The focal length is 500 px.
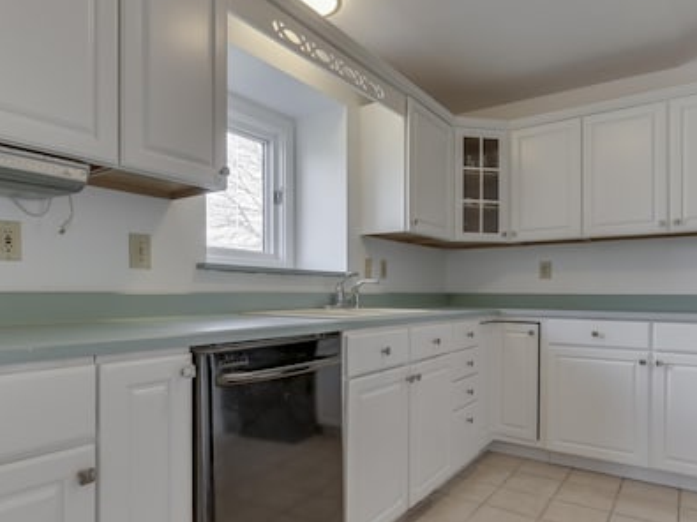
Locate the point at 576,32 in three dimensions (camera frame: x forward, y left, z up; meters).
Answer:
(2.60, -1.17, 1.17)

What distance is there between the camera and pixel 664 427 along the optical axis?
2327 millimetres

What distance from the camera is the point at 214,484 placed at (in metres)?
1.16

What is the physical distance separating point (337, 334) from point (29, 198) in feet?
3.16

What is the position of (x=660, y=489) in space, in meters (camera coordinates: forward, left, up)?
(2.34, -1.54, -1.13)

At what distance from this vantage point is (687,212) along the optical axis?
2.55 metres

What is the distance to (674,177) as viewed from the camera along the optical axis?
260 centimetres

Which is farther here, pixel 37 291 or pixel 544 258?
pixel 544 258

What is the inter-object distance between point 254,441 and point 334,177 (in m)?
1.69

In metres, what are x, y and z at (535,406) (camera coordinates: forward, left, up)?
(2.66, -1.03, -0.80)

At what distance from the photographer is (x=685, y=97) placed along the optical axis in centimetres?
259

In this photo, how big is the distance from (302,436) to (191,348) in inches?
18.0

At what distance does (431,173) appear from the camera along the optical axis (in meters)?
2.91

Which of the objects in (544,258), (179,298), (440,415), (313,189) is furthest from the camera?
(544,258)

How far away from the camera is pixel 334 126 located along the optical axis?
270cm

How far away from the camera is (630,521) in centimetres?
200

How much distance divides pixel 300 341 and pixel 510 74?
7.83 feet

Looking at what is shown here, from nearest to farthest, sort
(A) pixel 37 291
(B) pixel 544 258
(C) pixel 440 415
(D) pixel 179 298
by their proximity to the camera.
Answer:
(A) pixel 37 291, (D) pixel 179 298, (C) pixel 440 415, (B) pixel 544 258

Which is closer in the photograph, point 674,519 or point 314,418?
point 314,418

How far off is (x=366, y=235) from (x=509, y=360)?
1074 millimetres

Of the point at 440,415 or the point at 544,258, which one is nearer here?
the point at 440,415

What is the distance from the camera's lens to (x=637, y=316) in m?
2.40

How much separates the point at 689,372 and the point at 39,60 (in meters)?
2.75
